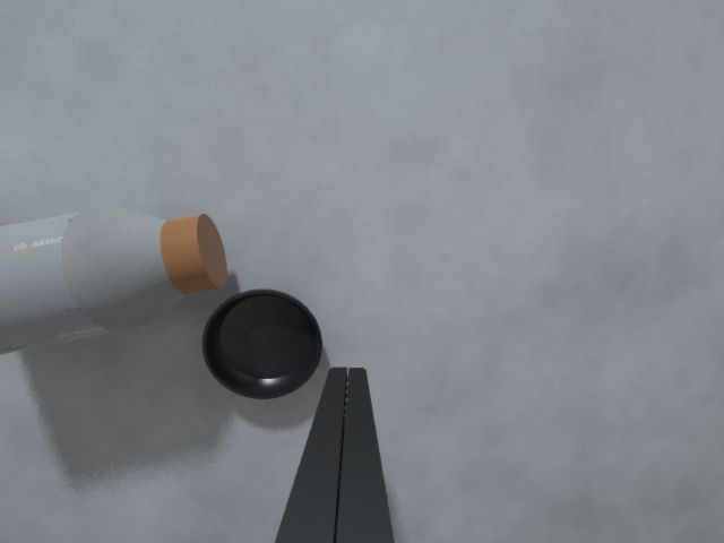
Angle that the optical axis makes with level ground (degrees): 76
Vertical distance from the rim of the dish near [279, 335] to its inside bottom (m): 0.01
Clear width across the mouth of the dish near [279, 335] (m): 0.05
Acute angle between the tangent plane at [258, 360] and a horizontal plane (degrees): 0
